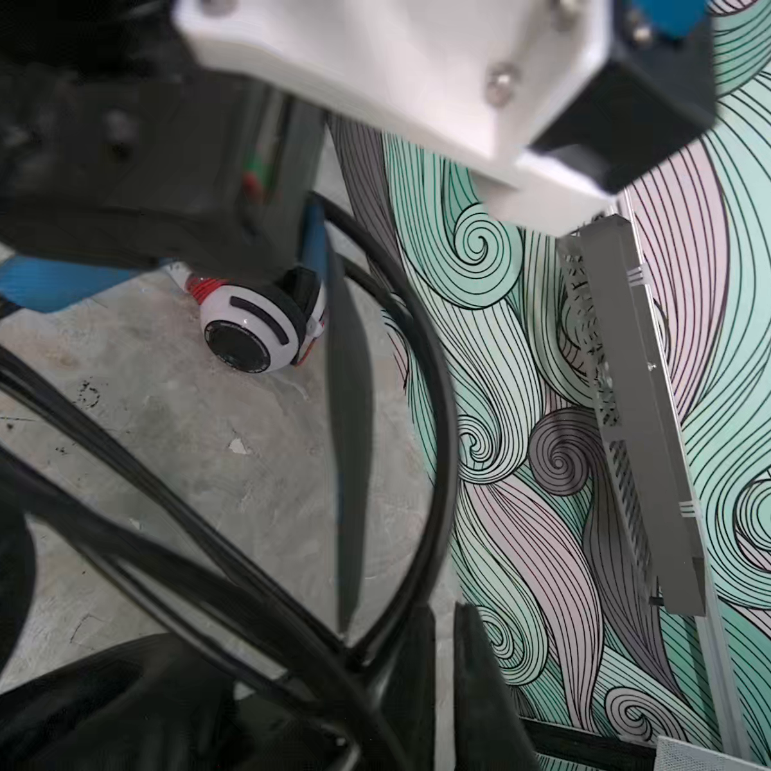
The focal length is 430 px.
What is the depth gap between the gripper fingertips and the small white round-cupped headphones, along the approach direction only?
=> approx. 0.336 m
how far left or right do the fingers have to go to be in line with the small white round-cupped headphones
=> left by 0.171 m
